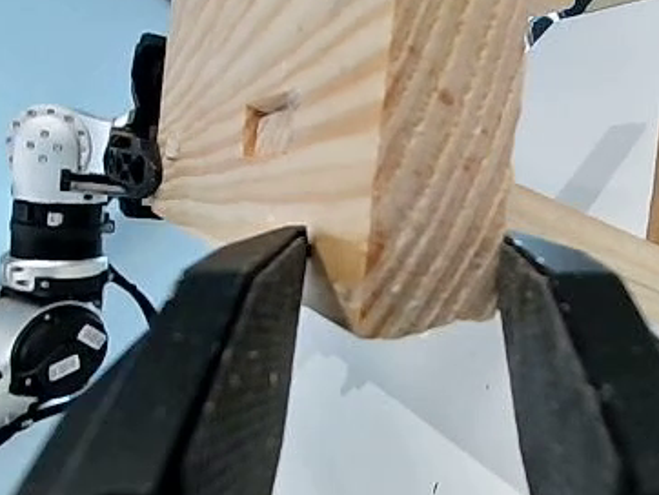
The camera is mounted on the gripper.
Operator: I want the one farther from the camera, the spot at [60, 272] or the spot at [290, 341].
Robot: The spot at [60, 272]
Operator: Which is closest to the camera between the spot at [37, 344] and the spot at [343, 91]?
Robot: The spot at [343, 91]
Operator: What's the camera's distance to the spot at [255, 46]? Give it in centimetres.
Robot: Approximately 15.0 cm
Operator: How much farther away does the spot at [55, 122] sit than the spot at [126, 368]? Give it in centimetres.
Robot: Approximately 35.9 cm
